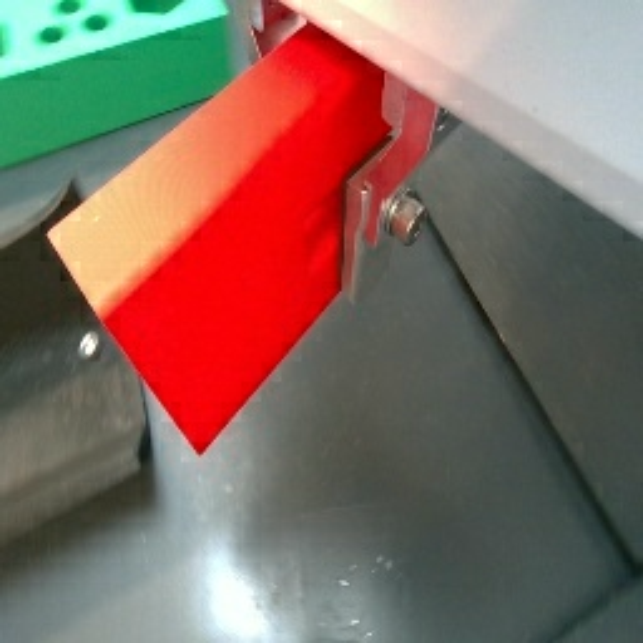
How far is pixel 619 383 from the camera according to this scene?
7.66 inches

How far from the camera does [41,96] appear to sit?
28.1cm

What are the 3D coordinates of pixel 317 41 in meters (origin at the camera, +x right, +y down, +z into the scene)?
(0.001, -0.059, 0.109)

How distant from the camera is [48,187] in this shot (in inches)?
11.46

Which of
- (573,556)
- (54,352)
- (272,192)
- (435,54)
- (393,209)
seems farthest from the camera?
(54,352)

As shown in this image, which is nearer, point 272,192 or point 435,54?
point 435,54

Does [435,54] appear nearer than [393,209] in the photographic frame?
Yes

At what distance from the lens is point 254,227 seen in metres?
0.100

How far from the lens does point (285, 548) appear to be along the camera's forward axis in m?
0.192

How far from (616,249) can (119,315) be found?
0.231 meters

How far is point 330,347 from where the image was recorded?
24.0 centimetres

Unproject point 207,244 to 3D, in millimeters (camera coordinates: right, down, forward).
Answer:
(-25, -13, 91)

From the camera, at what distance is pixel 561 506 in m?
0.204

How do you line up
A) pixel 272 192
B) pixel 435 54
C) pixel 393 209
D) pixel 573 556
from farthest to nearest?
pixel 573 556
pixel 393 209
pixel 272 192
pixel 435 54

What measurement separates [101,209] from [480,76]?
0.081 metres

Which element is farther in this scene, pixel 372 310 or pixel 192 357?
pixel 372 310

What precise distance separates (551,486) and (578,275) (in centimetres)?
8.7

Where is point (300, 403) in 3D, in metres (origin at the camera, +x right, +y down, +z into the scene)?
(-0.008, 0.035, 0.224)

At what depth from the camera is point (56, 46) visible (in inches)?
11.00

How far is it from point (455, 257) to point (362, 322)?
73 millimetres

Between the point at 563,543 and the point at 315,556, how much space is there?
0.126m

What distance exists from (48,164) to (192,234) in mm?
289

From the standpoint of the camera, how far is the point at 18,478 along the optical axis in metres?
0.195
